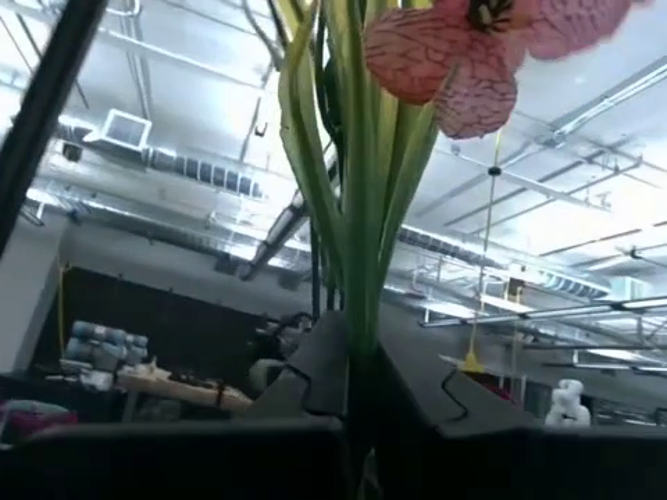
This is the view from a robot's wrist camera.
Q: Of the point at (500, 142) and the blossoms @ (464, 63), which lies nearer to the camera?
A: the blossoms @ (464, 63)
Q: Of the point at (534, 88) and the point at (138, 211), which lies nearer to the camera?
A: the point at (534, 88)
Q: Of the point at (569, 390) and the point at (549, 343), which lies nearer to the camera?
A: the point at (569, 390)
Q: Of the point at (170, 159) and the point at (171, 31), which lies nearer to the camera?
A: the point at (171, 31)
Q: how far is the blossoms @ (464, 63) from the point at (549, 343) in real life
Round it. Don't use digits.
A: five hundred fifty-one centimetres
